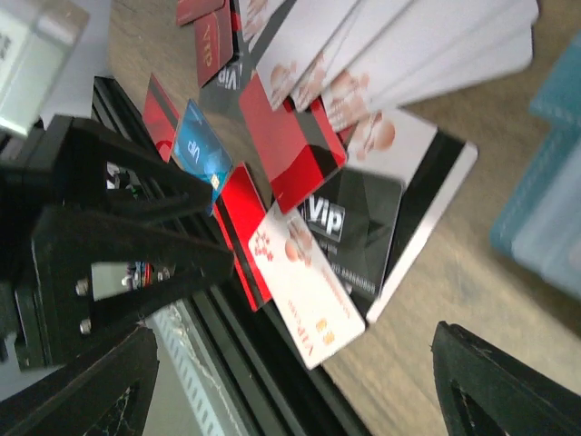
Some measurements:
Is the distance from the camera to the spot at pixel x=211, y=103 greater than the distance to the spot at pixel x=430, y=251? yes
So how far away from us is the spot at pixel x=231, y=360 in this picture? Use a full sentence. From where the picture was taken, the spot at pixel x=231, y=360 is about 25.8 cm away.
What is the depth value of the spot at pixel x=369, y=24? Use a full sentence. Seen from the camera, the spot at pixel x=369, y=24 lies at a depth of 14.7 cm.
